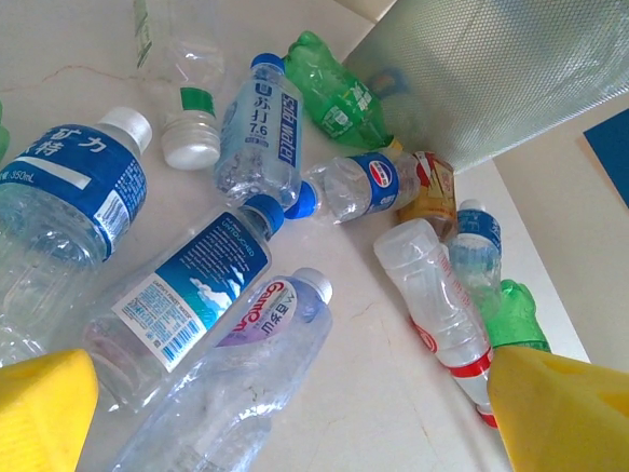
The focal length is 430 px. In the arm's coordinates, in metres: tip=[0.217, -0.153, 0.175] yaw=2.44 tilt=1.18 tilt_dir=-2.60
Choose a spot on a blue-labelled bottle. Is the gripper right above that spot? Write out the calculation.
Blue-labelled bottle: pixel (57, 212)
Spot straight below the gripper: (80, 445)
Offset right in the image ≈ -0.048 m
Offset up in the image ≈ 0.082 m
Image right, in the arm's axes = (cos(yaw), sin(yaw)) = (cos(2.44), sin(2.44)) = (-0.764, 0.645)
Image up, in the arm's axes = (-sin(yaw), cos(yaw)) = (-0.645, -0.764)
Move = offset right * image right + offset up * image up = -0.048 * (-0.764, 0.645) + 0.082 * (-0.645, -0.764) = (-0.016, -0.094) m
Target = tip + move = (0.217, -0.153) + (-0.016, -0.094) = (0.201, -0.247) m
Length of the move = sqrt((-0.016)^2 + (-0.094)^2) = 0.095 m
Lined up (within 0.02 m)? 0.095 >= 0.02, so no
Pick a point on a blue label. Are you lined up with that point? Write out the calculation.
Blue label: pixel (76, 163)
Spot straight below the gripper: (80, 445)
Offset right in the image ≈ -0.048 m
Offset up in the image ≈ 0.108 m
Image right, in the arm's axes = (cos(yaw), sin(yaw)) = (cos(2.44), sin(2.44)) = (-0.764, 0.645)
Image up, in the arm's axes = (-sin(yaw), cos(yaw)) = (-0.645, -0.764)
Move = offset right * image right + offset up * image up = -0.048 * (-0.764, 0.645) + 0.108 * (-0.645, -0.764) = (-0.033, -0.113) m
Target = tip + move = (0.217, -0.153) + (-0.033, -0.113) = (0.184, -0.266) m
Length of the move = sqrt((-0.033)^2 + (-0.113)^2) = 0.118 m
Lined up (within 0.02 m)? 0.118 >= 0.02, so no
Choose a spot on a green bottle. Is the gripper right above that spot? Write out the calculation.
Green bottle: pixel (342, 105)
Spot straight below the gripper: (80, 445)
Offset right in the image ≈ 0.154 m
Offset up in the image ≈ 0.300 m
Image right, in the arm's axes = (cos(yaw), sin(yaw)) = (cos(2.44), sin(2.44)) = (-0.764, 0.645)
Image up, in the arm's axes = (-sin(yaw), cos(yaw)) = (-0.645, -0.764)
Move = offset right * image right + offset up * image up = 0.154 * (-0.764, 0.645) + 0.300 * (-0.645, -0.764) = (-0.311, -0.130) m
Target = tip + move = (0.217, -0.153) + (-0.311, -0.130) = (-0.094, -0.283) m
Length of the move = sqrt((-0.311)^2 + (-0.130)^2) = 0.337 m
Lined up (within 0.02 m)? 0.337 >= 0.02, so no
